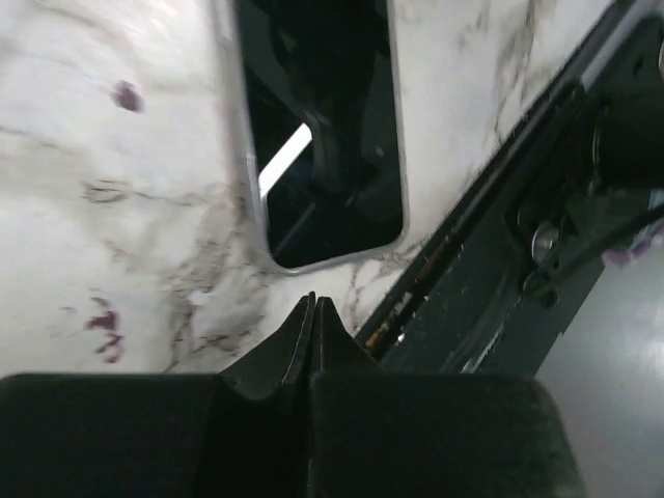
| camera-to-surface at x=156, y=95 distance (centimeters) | 14.2 |
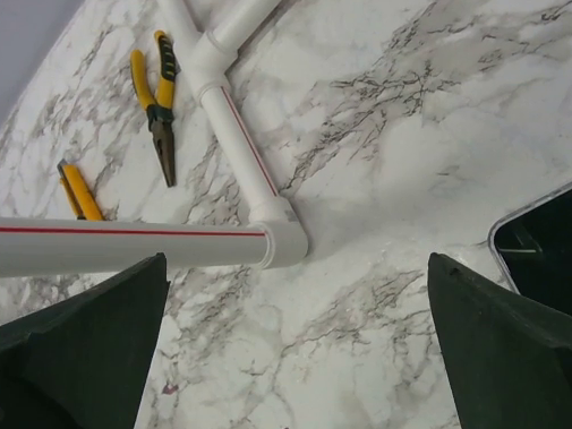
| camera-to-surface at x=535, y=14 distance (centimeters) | 24.4 |
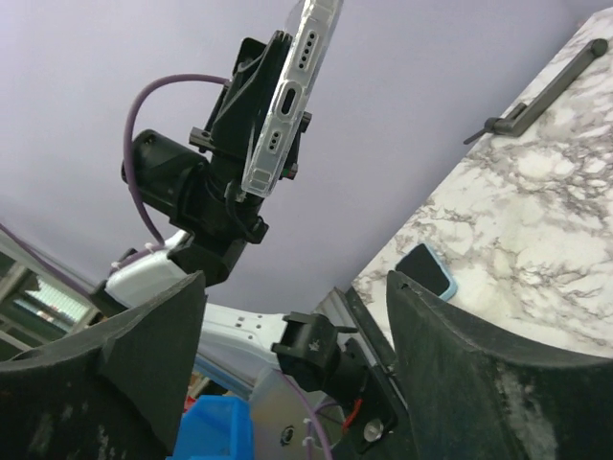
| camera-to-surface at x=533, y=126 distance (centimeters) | 63.1 |
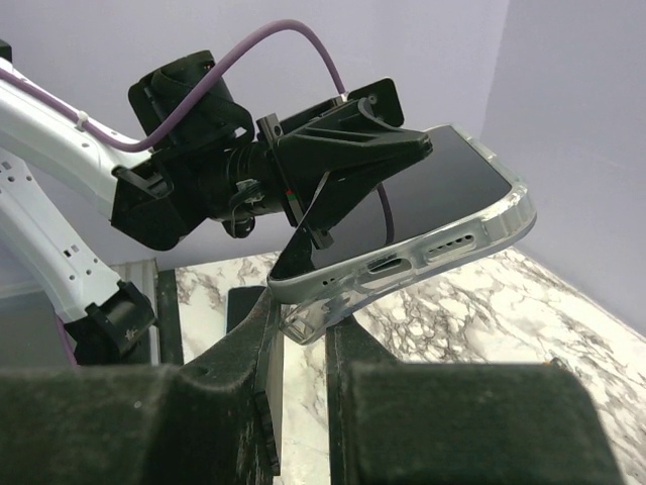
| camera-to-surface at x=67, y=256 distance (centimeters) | 42.7 |
